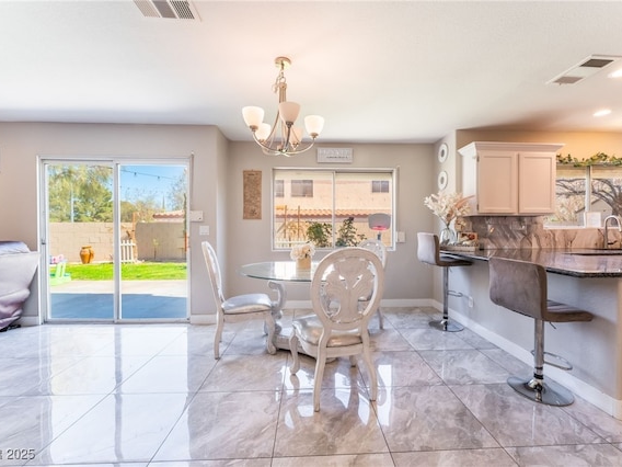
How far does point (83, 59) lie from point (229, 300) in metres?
2.26

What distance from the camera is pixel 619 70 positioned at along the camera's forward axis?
7.08 ft

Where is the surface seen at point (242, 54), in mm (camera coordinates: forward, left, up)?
(2068, 486, 1292)

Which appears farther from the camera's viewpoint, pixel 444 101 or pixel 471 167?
pixel 471 167

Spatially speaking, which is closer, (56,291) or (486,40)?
(486,40)

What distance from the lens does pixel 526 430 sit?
1600 mm

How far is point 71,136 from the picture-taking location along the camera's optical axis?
11.9 ft

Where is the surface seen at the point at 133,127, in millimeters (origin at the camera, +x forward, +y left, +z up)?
(3625, 2197, 1314)

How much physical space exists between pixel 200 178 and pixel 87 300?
105 inches

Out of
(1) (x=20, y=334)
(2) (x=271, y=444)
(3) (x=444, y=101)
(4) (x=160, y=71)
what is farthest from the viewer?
(1) (x=20, y=334)

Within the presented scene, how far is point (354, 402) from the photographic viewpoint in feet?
6.29

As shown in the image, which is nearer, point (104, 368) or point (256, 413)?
point (256, 413)

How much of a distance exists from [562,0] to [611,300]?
1812 mm

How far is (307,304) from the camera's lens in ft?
13.8

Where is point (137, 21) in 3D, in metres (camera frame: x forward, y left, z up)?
(1.79, 1.06, 1.30)

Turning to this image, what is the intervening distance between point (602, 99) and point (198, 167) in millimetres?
4427

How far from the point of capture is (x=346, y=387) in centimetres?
211

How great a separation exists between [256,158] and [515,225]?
3.63m

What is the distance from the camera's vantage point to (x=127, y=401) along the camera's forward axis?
6.59ft

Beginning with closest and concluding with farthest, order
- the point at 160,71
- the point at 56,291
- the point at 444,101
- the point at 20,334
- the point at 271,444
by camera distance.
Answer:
the point at 271,444 → the point at 160,71 → the point at 444,101 → the point at 20,334 → the point at 56,291

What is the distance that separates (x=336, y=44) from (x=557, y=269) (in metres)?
2.10

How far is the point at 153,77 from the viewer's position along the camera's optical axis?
2444 millimetres

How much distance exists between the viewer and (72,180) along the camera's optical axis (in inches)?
148
